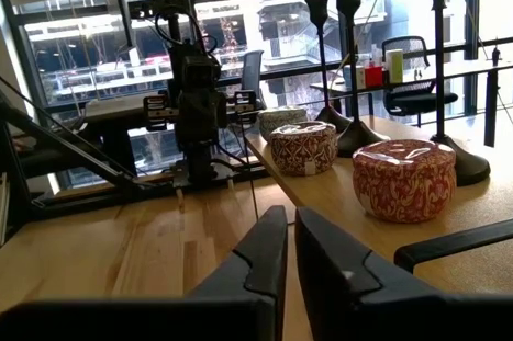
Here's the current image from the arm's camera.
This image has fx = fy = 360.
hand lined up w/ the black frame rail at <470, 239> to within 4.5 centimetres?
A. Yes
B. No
B

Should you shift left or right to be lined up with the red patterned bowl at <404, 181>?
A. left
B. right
B

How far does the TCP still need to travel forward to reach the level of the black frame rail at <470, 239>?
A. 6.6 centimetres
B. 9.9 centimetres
A

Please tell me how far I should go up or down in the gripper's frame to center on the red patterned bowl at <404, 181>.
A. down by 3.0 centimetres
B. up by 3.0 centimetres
A

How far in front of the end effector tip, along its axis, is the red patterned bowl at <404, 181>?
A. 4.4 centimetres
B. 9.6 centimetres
B

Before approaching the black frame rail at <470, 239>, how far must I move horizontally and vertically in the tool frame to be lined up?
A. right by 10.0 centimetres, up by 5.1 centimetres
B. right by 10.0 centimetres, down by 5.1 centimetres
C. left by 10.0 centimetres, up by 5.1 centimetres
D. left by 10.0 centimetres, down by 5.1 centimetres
B

